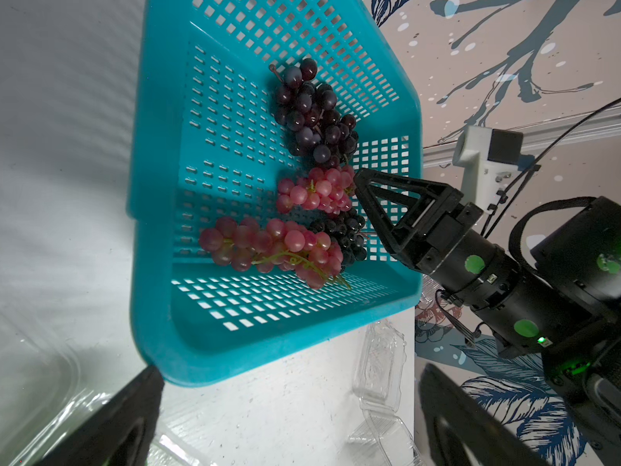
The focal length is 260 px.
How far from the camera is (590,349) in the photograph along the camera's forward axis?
0.696 feet

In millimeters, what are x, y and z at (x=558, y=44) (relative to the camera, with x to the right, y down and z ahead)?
(370, -266, 420)

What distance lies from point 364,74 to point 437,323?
614 mm

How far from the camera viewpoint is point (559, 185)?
59.8 centimetres

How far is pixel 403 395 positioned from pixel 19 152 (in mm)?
712

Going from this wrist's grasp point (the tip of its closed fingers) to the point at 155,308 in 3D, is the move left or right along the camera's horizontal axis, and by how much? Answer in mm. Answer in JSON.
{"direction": "left", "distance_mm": 49}

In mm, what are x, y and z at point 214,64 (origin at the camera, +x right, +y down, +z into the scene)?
(-87, -141, 224)

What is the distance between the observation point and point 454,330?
2.219ft

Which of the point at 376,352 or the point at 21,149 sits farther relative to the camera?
the point at 376,352

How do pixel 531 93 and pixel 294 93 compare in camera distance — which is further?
pixel 531 93

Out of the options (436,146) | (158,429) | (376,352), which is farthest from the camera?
(436,146)

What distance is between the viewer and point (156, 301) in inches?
3.62

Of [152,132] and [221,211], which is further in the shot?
[221,211]

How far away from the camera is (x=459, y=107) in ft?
1.89

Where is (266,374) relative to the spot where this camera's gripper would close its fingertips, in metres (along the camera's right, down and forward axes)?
(-0.039, 0.091, 0.180)

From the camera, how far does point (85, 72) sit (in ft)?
0.50

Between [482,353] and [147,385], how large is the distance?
73.8 cm

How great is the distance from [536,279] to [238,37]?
0.32 meters

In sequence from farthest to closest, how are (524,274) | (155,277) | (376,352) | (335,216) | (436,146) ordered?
(436,146) → (376,352) → (335,216) → (524,274) → (155,277)

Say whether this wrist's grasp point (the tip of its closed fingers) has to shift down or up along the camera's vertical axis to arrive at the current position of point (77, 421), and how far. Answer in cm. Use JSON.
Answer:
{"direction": "down", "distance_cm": 5.9}

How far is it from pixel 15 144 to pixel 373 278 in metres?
0.33

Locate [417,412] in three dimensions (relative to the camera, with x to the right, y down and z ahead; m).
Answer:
(0.265, 0.422, 0.690)

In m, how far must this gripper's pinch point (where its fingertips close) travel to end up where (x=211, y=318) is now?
0.06

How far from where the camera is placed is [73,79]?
0.485ft

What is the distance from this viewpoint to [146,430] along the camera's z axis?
0.269ft

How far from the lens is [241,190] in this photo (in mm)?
248

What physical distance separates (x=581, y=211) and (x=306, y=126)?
0.24 metres
